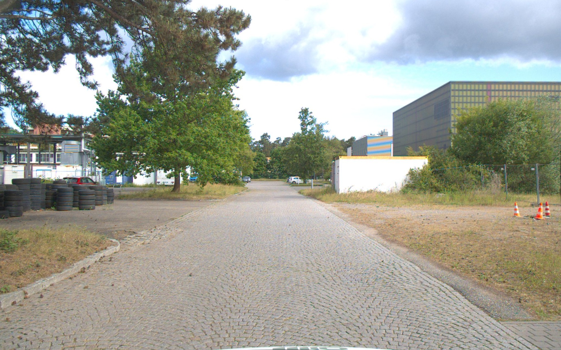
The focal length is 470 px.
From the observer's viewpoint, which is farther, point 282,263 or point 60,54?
point 60,54

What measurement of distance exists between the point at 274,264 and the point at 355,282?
1.93 metres

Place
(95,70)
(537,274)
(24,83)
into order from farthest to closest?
(24,83) > (95,70) > (537,274)

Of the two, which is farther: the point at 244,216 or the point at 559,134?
the point at 559,134

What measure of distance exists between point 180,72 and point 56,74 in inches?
200

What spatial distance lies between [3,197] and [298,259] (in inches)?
543

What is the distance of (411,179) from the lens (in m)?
32.2

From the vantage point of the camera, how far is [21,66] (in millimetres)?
14983

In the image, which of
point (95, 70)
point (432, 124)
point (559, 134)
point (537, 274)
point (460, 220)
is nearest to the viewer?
point (537, 274)

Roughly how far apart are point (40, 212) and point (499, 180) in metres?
27.5

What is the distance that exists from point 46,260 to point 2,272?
1.04 meters

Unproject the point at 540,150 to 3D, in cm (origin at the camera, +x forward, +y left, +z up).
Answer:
(3046, -1650, 133)

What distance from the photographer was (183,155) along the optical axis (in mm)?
28905

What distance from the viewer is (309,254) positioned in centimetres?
924

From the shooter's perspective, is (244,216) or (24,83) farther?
(244,216)

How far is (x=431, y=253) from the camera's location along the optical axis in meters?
9.47

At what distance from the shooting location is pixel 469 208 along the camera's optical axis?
21.5 m

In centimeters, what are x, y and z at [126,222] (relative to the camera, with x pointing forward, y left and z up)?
(1555, 522, -157)

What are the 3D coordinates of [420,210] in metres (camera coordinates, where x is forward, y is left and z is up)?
(20.47, -5.88, -1.57)

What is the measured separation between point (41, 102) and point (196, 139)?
17.4 m

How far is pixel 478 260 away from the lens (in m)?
8.75

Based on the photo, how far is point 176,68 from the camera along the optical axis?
12676mm

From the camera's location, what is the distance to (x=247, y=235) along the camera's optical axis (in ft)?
40.6
